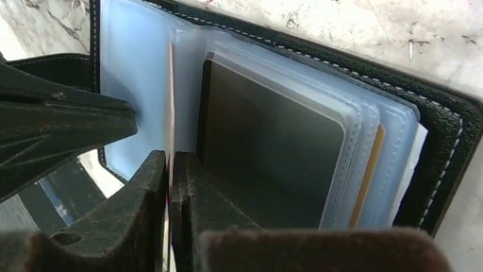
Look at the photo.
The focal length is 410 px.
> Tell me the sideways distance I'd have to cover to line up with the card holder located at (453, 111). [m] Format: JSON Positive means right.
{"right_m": 0.067}
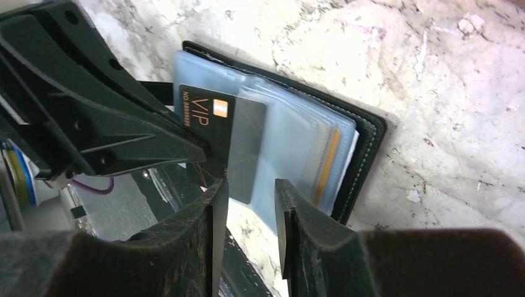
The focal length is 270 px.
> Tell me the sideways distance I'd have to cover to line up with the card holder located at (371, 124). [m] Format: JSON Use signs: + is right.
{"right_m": 0.057}
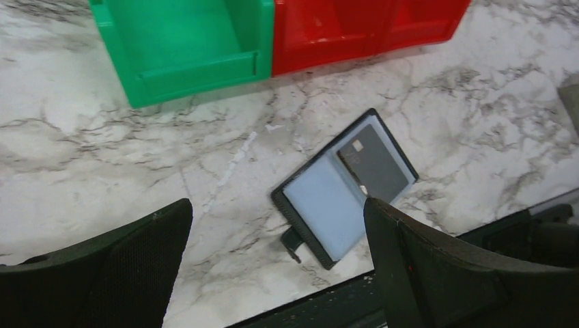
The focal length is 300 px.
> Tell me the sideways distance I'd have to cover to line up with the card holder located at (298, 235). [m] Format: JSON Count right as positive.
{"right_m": 0.014}
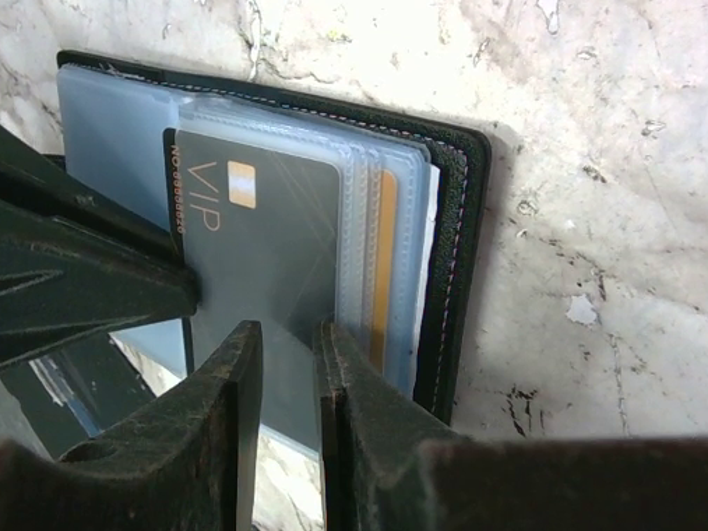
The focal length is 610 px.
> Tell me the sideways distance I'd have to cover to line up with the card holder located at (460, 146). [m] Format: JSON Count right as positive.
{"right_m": 0.035}
